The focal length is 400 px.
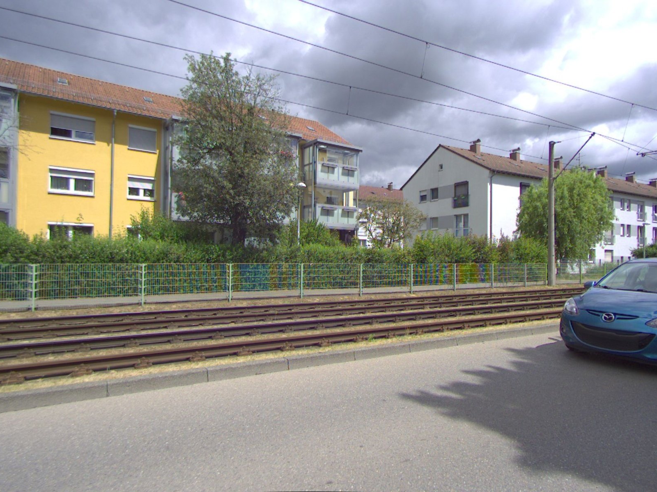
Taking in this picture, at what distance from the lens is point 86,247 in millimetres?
12374

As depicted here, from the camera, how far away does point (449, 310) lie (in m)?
11.2

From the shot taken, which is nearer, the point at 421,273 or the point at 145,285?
the point at 145,285

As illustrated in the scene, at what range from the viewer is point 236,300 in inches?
475

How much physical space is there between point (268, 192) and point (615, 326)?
12.7 meters

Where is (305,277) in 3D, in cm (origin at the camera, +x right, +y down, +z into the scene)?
(-81, 106, 1393)

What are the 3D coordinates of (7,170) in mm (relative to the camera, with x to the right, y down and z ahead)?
(-13778, -3123, 16929)

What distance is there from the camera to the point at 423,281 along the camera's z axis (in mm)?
16798

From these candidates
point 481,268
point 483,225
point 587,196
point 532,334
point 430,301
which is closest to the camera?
point 532,334

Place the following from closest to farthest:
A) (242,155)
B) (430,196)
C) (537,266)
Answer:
1. (242,155)
2. (537,266)
3. (430,196)

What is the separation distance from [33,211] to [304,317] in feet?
54.3

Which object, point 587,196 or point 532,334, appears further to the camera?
point 587,196

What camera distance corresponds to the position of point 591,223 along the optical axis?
30665mm

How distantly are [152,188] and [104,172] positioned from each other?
8.19 ft

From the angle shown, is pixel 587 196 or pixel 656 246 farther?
pixel 656 246

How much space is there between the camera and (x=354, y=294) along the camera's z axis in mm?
14460

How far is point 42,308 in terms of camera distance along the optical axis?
983cm

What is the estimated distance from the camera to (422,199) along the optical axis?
135ft

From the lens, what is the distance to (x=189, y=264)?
13975mm

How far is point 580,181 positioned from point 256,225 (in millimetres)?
26548

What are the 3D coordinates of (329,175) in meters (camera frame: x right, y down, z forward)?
(0.05, -4.25, 25.41)

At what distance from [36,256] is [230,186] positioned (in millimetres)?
6373

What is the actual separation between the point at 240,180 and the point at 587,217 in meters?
28.1
